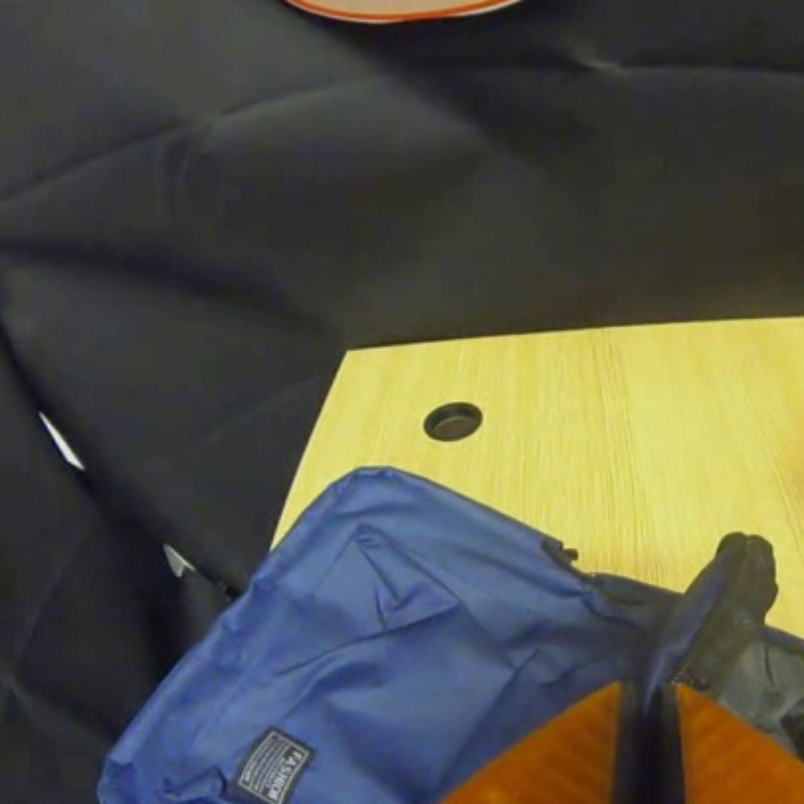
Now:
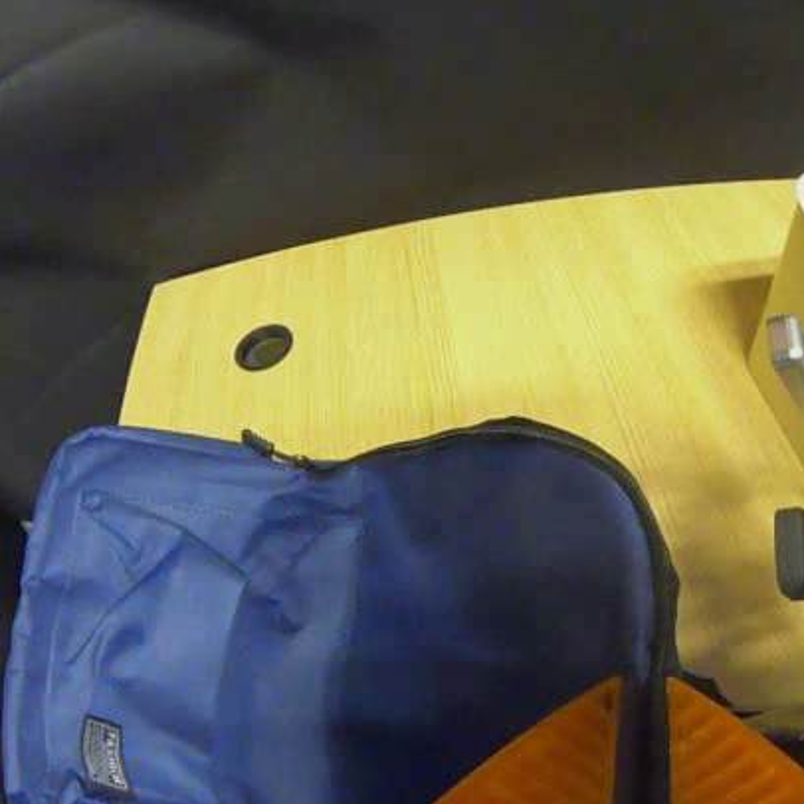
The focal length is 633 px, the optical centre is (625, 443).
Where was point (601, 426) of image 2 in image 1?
[775, 530]
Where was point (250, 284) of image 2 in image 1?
[443, 363]
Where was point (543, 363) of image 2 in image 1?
[720, 467]
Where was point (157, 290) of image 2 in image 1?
[350, 355]
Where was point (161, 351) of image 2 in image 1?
[350, 410]
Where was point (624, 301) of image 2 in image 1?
[800, 415]
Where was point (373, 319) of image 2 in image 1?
[560, 410]
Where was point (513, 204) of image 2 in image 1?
[697, 320]
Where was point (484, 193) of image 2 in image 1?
[672, 306]
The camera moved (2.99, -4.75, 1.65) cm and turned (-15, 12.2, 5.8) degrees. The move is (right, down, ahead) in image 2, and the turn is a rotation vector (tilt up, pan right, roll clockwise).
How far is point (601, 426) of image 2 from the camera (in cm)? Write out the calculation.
Match in image 1: (775, 530)
Lens distortion: too large to triangulate
Estimated depth: about 47.7 cm
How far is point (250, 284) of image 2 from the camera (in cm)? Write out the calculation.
Match in image 1: (443, 363)
Lens distortion: too large to triangulate
Estimated depth: about 53.1 cm
